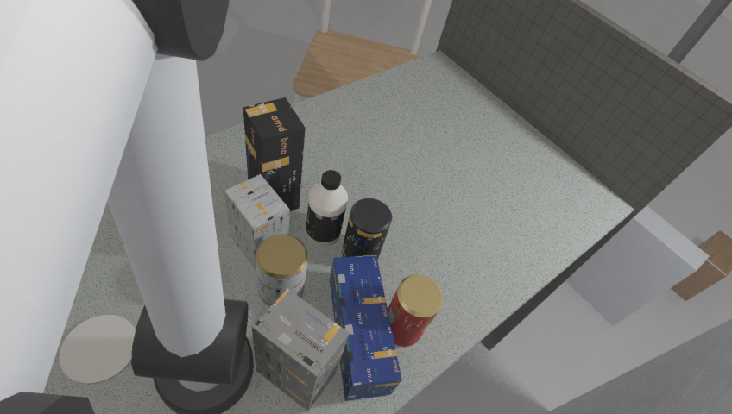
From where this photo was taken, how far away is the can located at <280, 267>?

643 mm.

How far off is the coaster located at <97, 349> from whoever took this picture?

640 mm.

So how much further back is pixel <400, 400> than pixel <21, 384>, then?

502 mm.

